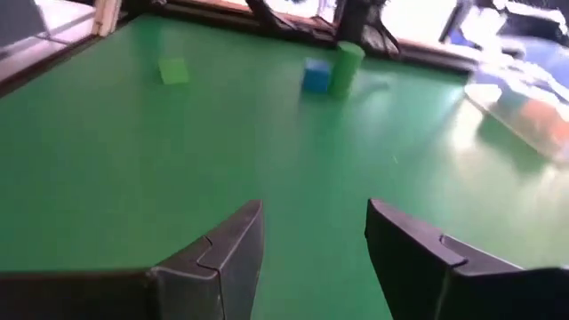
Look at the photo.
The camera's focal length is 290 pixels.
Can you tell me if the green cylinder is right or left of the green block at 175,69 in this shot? right
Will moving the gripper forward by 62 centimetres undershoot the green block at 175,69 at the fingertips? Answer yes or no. no
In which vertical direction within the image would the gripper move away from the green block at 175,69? down
